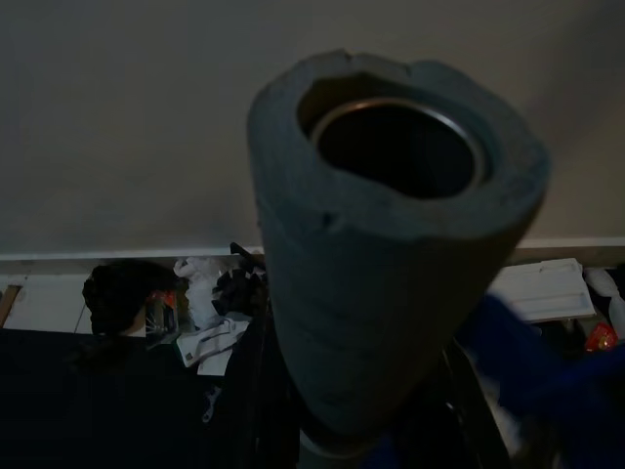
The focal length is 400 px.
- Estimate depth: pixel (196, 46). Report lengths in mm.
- 366 millimeters
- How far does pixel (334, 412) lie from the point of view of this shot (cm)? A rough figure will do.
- 6 centimeters
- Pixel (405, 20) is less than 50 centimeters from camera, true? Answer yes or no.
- yes
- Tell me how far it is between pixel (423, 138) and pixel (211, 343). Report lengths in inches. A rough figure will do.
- 27 inches
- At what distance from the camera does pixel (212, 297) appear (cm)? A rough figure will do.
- 72 centimeters
